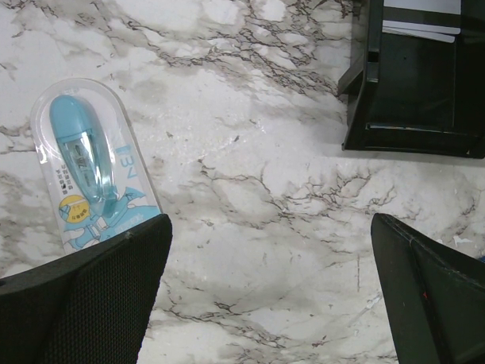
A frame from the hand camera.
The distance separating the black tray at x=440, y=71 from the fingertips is twenty-five centimetres.
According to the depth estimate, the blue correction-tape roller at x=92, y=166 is twenty-six centimetres from the camera.
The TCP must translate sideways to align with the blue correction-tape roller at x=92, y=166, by fourteen centimetres left.
